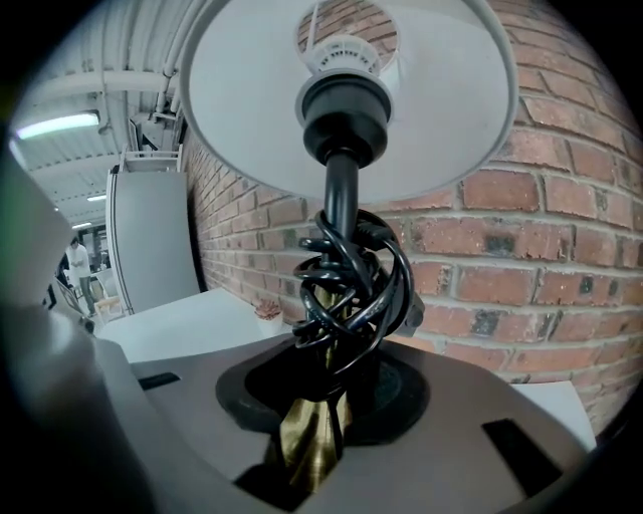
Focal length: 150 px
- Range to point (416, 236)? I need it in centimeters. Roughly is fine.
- Its depth is about 18cm.
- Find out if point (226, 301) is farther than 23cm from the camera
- Yes
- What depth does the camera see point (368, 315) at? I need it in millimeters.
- It's 68mm away.
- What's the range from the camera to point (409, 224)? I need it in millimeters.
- It's 185mm away.
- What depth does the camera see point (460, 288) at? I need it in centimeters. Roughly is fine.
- About 16cm.
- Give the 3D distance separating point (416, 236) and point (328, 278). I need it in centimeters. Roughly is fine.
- I'd say 17cm.
